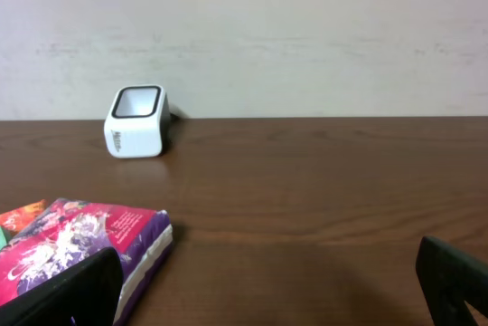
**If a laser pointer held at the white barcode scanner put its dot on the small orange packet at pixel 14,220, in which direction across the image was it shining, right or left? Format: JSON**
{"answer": "left"}

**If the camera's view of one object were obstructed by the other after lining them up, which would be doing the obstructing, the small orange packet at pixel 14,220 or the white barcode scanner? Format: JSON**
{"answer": "the small orange packet"}

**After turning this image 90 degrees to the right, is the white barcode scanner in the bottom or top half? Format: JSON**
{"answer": "top"}

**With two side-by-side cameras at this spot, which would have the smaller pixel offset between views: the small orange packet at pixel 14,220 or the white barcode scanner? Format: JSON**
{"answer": "the white barcode scanner"}

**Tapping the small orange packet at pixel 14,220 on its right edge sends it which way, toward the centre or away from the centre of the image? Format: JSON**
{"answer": "away from the centre"}

